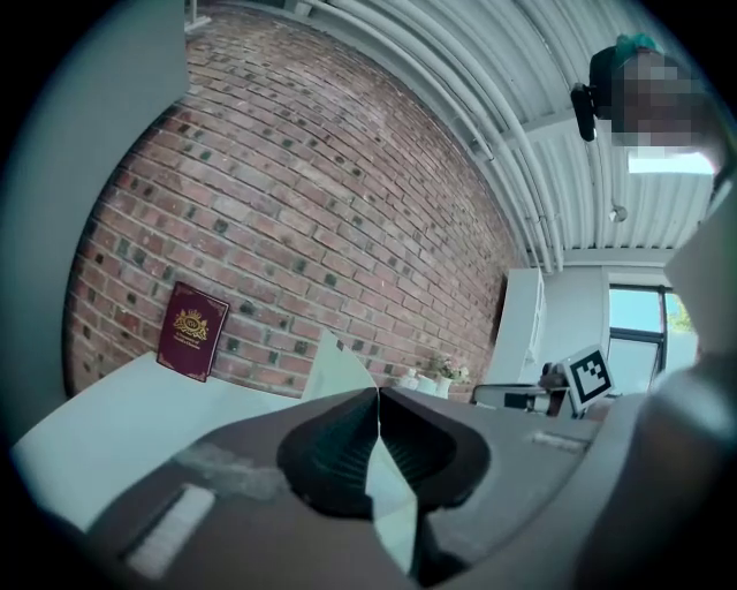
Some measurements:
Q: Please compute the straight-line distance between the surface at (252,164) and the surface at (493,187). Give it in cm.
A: 177.1 centimetres
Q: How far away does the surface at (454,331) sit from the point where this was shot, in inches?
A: 36.6 inches
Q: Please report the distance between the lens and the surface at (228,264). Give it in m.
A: 0.390 metres
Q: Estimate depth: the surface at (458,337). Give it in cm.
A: 96.3 centimetres
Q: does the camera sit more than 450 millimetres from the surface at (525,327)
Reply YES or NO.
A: YES
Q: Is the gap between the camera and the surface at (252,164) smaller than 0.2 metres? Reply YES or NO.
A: NO
